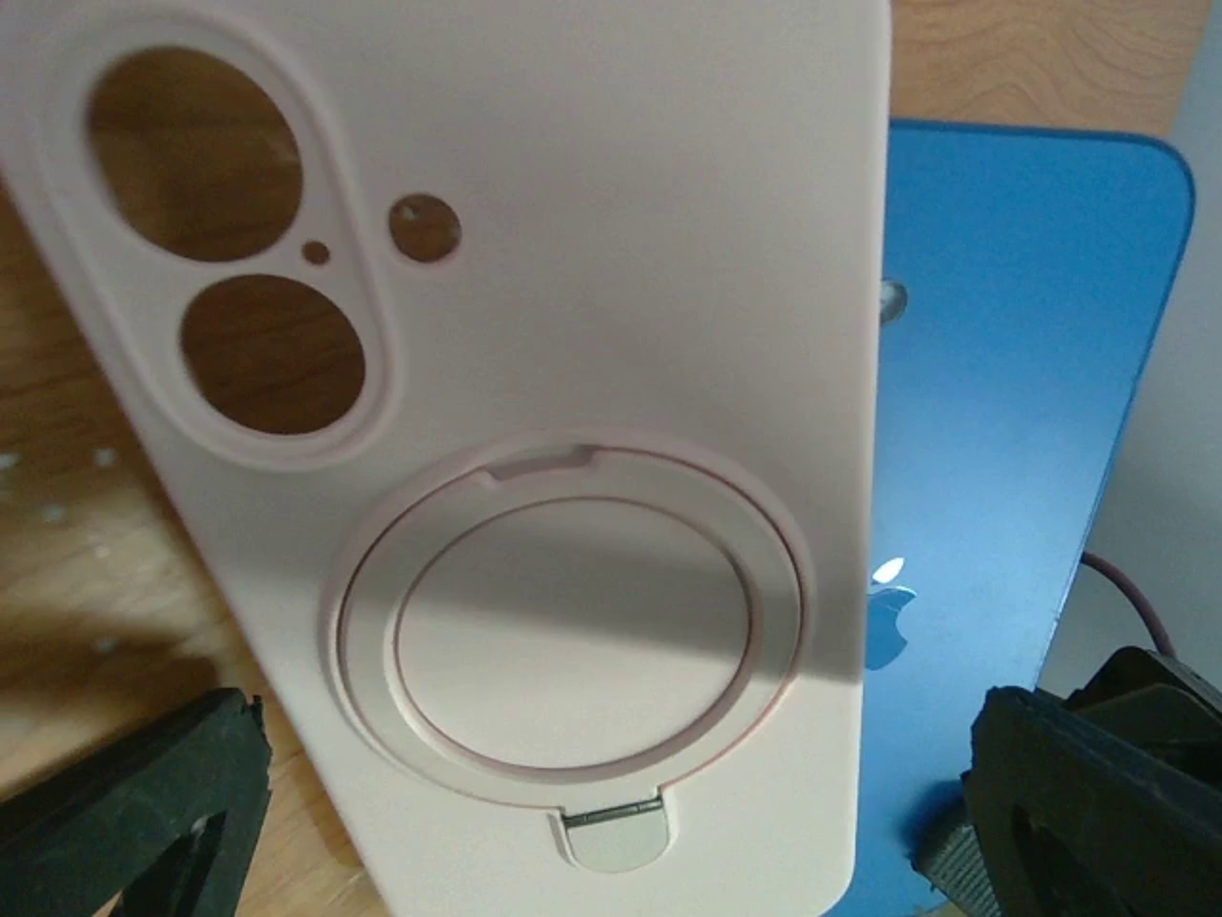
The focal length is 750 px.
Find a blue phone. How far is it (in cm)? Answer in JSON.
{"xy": [1012, 440], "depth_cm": 10.8}
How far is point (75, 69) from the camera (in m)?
0.063
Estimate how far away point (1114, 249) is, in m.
0.097
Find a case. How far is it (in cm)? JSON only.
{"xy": [573, 383], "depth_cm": 7.7}
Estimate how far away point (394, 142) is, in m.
0.066
